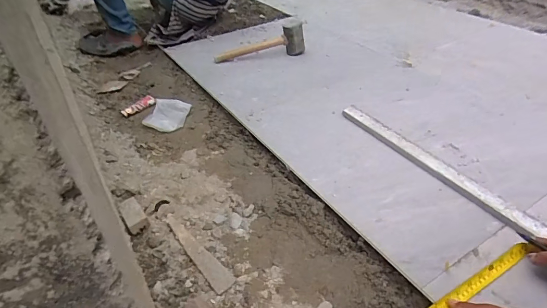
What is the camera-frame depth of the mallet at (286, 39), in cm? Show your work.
Opposite edges: (214, 58), (305, 46)
Real size across the view ≈ 31.6 cm
Size in pixels = √((305 - 214)² + (58 - 46)²) = 92 px
Focal length ≈ 360 px
Distance = focal length · real size / size in pixels = 360 · 31.6 / 92 = 123.7 cm
